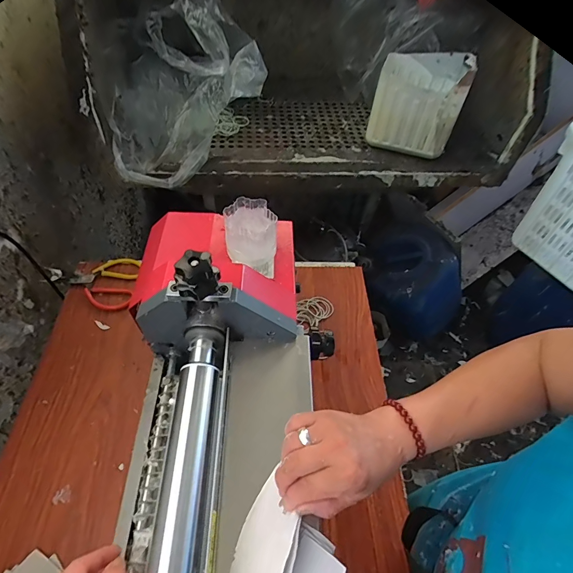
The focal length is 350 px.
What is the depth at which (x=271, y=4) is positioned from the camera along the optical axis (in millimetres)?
947

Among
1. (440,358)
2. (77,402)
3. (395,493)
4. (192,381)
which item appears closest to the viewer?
(192,381)

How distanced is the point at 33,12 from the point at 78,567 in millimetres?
1072

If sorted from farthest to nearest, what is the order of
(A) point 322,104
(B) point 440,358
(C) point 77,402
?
1. (B) point 440,358
2. (A) point 322,104
3. (C) point 77,402

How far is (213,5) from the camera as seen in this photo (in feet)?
2.442

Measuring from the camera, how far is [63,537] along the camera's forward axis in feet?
1.580

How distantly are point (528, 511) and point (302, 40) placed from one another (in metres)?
1.171

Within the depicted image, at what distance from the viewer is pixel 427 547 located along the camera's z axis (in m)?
0.422

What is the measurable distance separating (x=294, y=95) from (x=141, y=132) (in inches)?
21.22

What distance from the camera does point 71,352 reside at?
0.633 m

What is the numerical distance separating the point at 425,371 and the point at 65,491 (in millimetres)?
1239

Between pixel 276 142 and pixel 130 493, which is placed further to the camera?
pixel 276 142

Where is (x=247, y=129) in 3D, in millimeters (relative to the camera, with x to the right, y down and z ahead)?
(-105, -420, 947)

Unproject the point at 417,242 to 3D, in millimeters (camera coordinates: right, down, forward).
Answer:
(462, -155, 1251)

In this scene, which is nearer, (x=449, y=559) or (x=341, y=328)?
(x=449, y=559)

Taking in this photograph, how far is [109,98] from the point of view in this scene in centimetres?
75.5

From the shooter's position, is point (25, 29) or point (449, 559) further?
point (25, 29)

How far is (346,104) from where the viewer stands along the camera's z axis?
1.037 metres

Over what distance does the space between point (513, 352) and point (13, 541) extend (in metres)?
0.673

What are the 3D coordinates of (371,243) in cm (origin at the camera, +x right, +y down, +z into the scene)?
(32.0, -16.1, 133.0)

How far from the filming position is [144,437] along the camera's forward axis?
1.412 feet

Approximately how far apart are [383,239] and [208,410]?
1.093 m

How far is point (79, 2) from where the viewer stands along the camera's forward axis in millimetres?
660
